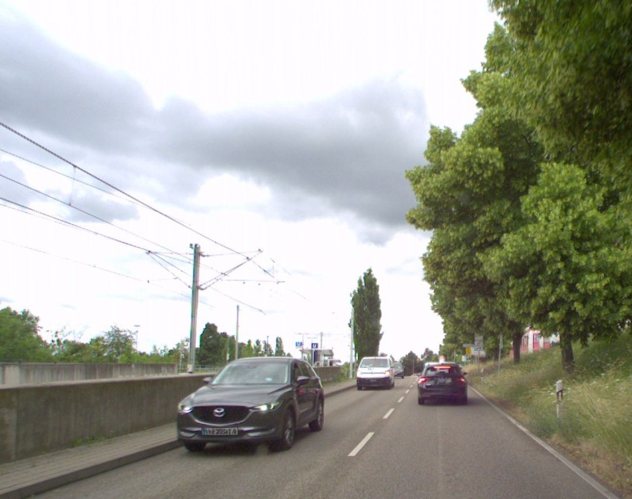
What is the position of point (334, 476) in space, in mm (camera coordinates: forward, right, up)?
(7129, 243, -2965)

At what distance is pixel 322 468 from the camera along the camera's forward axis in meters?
7.72

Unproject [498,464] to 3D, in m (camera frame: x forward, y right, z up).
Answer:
(7.40, 2.64, -3.04)

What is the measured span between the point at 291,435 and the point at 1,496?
15.6 feet

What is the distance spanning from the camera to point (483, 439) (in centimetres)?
981

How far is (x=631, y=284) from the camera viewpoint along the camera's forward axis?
44.6 ft

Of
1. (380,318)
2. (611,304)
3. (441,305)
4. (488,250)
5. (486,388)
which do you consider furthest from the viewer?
(380,318)

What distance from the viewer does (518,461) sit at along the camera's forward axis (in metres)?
7.50

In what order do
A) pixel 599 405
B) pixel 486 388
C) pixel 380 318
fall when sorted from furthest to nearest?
pixel 380 318 → pixel 486 388 → pixel 599 405

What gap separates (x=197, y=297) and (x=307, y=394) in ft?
62.8

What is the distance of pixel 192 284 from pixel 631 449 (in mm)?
25185

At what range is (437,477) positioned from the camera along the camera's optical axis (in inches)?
263

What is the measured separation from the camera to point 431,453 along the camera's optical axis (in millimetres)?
8580

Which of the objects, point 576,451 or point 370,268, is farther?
point 370,268

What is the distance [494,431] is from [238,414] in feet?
17.0

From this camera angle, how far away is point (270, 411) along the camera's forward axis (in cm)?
997

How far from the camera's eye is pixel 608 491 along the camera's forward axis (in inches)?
215

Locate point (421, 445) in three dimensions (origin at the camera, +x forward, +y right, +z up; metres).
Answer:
(9.46, 1.88, -3.45)

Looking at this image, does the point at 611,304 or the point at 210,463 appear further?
the point at 611,304

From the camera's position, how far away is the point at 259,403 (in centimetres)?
994

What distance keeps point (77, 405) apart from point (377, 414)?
819 centimetres

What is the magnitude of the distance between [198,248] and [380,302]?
118ft
